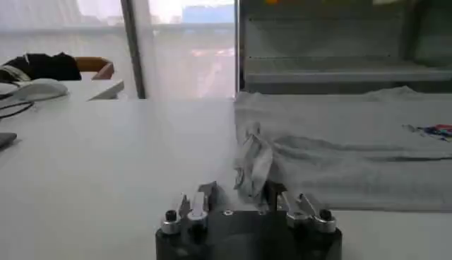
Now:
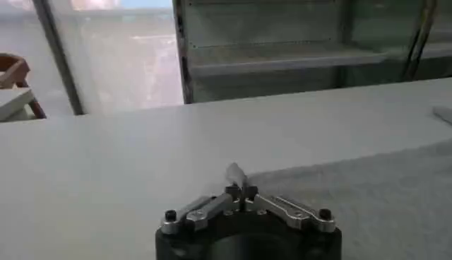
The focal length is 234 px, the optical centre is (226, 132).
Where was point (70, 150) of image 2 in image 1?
[157, 119]
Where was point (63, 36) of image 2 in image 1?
[142, 45]
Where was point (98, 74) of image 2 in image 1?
[164, 78]
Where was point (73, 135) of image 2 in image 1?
[158, 110]
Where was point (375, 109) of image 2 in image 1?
[424, 112]
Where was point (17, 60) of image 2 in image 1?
[106, 63]
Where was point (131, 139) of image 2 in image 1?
[200, 116]
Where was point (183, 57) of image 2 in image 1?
[240, 65]
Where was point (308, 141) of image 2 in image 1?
[350, 130]
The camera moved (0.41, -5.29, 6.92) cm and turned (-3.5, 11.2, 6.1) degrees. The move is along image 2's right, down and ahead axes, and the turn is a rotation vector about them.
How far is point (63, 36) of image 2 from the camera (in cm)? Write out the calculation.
Match in image 1: (142, 45)
Lens distortion: small
Corrected for the turn = (142, 45) rotated by (3.5, -11.2, -6.1) degrees = (71, 32)
Shift in x = 71 - 63 = 8 px, too small to triangulate
Estimated depth: about 130.6 cm
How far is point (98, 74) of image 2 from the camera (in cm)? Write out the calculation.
Match in image 1: (164, 78)
Lens distortion: small
Corrected for the turn = (164, 78) rotated by (3.5, -11.2, -6.1) degrees = (103, 68)
Shift in y = 68 - 74 = -6 px, too small to triangulate
Estimated depth: about 142.5 cm
